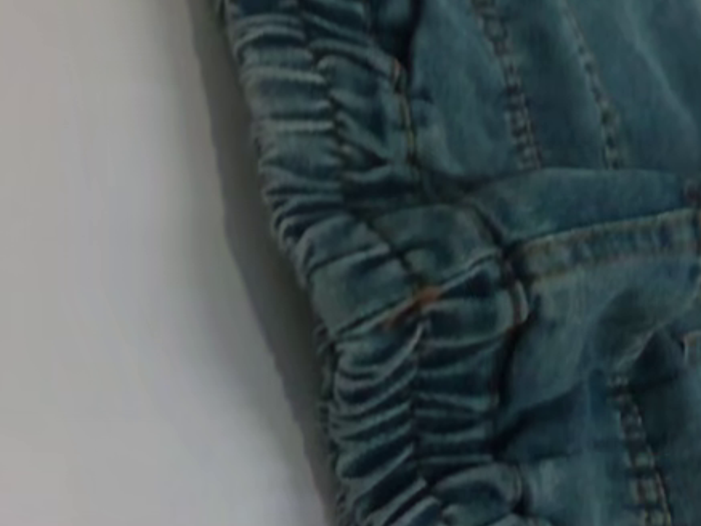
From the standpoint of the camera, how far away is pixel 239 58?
0.229 m

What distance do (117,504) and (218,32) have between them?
11.3 cm

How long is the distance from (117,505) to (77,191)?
0.063 meters

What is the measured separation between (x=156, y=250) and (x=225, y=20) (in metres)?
0.063

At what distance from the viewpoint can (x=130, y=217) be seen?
205 mm

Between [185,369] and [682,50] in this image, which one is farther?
[682,50]

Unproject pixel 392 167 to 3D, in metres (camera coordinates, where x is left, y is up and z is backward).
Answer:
(-0.010, 0.023, -0.240)

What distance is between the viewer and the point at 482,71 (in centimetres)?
27.7

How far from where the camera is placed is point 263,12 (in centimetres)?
23.4

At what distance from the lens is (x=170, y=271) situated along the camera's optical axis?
0.207m

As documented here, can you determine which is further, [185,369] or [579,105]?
[579,105]

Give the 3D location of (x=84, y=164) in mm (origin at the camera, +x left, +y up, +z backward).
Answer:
(54, 20, -201)

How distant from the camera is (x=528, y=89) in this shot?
0.288 metres

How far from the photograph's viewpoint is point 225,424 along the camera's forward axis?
204 mm

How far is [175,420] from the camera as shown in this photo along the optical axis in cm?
19.7

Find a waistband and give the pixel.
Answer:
[376, 289]

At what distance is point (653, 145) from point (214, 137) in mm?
166
